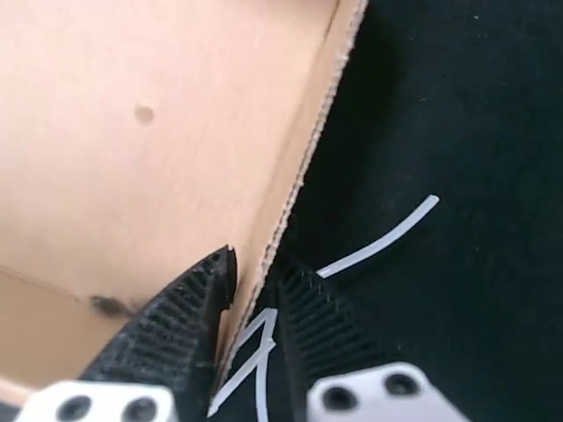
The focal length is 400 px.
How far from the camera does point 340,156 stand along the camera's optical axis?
150 mm

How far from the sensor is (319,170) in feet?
0.491

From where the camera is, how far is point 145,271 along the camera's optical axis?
15.4 cm

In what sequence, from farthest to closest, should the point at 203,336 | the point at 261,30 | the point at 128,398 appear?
the point at 261,30
the point at 203,336
the point at 128,398

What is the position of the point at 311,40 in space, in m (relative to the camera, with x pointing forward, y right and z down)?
(0.145, 0.013, -0.059)

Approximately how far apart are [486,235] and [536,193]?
0.085 feet

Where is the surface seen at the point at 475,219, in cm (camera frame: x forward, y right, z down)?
(15.6, 7.7, 0.5)

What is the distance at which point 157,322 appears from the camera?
0.098 meters

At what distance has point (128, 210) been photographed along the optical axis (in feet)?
0.494

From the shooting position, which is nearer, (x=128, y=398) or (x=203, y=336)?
(x=128, y=398)

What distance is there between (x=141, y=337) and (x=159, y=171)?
0.237 feet

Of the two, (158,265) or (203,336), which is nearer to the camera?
(203,336)

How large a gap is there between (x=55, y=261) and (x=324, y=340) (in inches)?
4.34

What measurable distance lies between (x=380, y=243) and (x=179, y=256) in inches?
3.05

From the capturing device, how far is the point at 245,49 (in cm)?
14.5

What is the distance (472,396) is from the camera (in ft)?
0.526

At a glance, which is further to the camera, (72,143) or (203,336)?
(72,143)

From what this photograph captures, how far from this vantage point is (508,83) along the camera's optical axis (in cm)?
15.4

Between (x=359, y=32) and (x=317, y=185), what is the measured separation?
5.9 centimetres

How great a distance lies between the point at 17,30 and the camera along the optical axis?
0.140 meters

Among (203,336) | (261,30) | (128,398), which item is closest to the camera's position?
(128,398)

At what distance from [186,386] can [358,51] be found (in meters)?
0.125

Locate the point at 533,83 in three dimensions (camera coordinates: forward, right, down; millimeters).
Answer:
(155, 99, -47)
